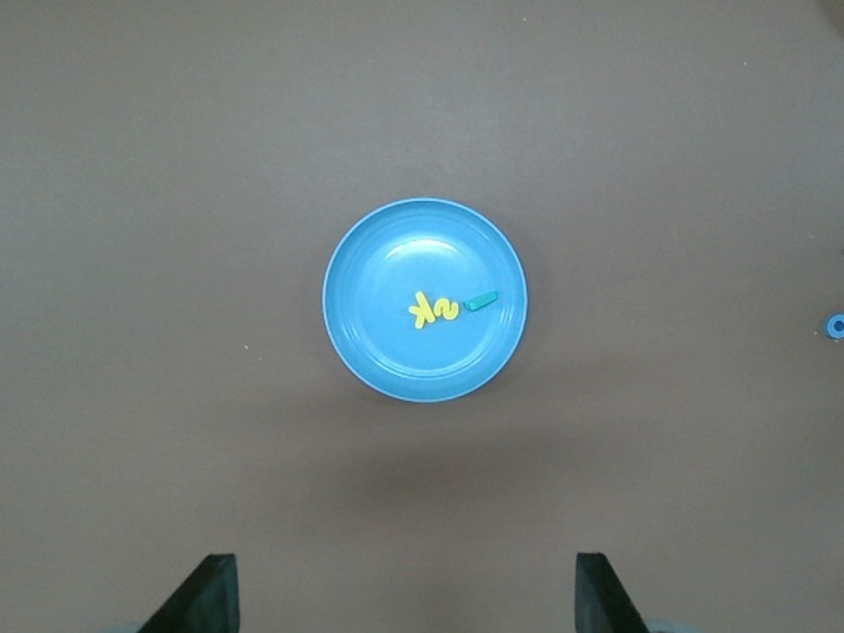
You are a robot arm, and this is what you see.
Quick one: is the blue plate located at (426,283) under 40cm wide? Answer yes or no.
Answer:
yes
